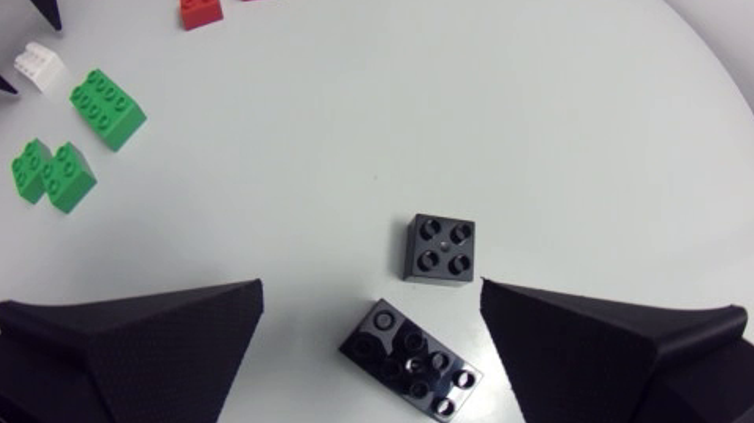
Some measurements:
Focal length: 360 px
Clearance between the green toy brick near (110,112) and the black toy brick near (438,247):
18 centimetres
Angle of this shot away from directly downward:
21 degrees
